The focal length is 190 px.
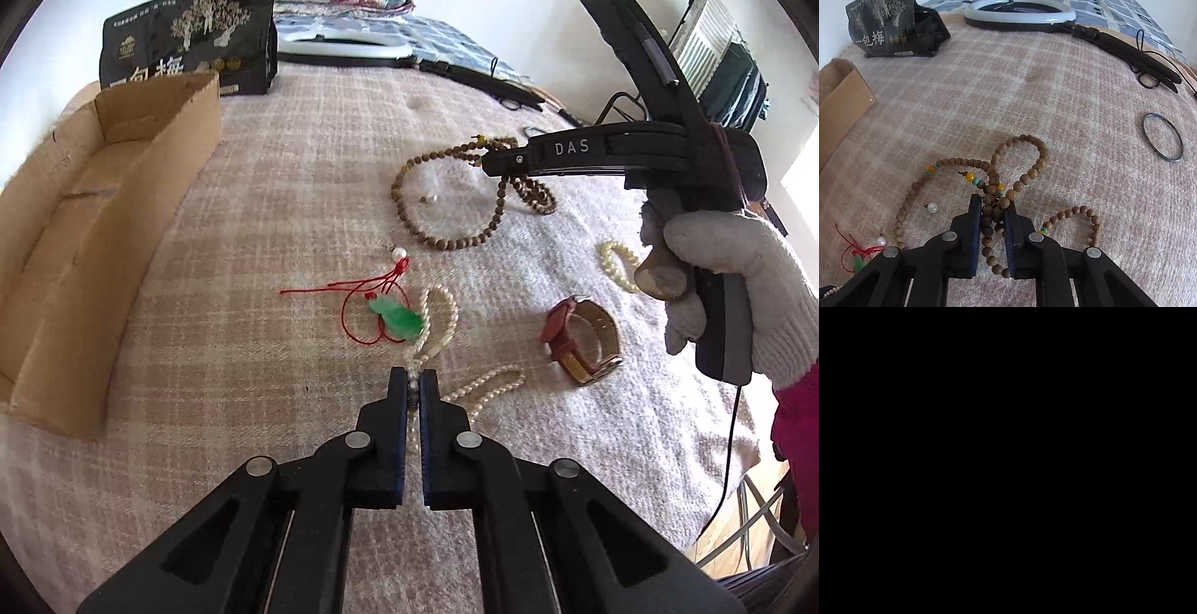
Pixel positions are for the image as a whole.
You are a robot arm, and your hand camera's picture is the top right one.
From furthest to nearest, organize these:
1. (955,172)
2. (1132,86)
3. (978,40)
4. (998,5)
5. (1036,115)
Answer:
(998,5) > (978,40) > (1132,86) > (1036,115) > (955,172)

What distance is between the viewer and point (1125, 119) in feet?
0.61

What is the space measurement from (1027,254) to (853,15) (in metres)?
0.48

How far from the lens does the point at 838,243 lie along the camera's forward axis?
12.1cm

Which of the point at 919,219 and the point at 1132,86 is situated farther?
the point at 1132,86

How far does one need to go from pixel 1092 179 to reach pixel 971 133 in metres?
0.12

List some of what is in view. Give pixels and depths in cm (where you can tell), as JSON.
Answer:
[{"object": "black pouch", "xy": [888, 22], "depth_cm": 22.0}, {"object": "loose pearl", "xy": [932, 208], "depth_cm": 14.1}, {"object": "brown wooden bead necklace", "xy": [1030, 174]}, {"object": "dark bangle", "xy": [1162, 137]}, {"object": "ring light", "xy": [1017, 11]}]

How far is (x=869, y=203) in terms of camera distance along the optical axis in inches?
5.69

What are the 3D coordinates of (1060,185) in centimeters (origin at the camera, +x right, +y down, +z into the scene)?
(4.3, 2.6, 15.2)

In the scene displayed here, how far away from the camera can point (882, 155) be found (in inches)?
6.76

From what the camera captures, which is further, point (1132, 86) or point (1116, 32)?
point (1116, 32)

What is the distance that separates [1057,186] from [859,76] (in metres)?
0.26

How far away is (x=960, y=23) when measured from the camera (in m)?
0.33

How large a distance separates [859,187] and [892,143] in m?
0.06

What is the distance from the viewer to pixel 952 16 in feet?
1.21

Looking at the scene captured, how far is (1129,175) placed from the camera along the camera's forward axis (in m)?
0.15

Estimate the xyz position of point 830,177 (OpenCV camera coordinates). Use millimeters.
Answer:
(-219, 31, 159)

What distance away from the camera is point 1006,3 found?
37.1 cm
